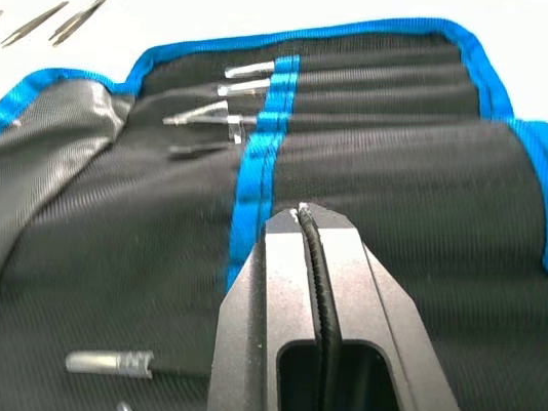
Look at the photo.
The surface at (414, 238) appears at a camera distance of 10.6 cm.
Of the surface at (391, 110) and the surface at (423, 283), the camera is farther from the surface at (391, 110).
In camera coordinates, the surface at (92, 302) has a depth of 11.4 cm.
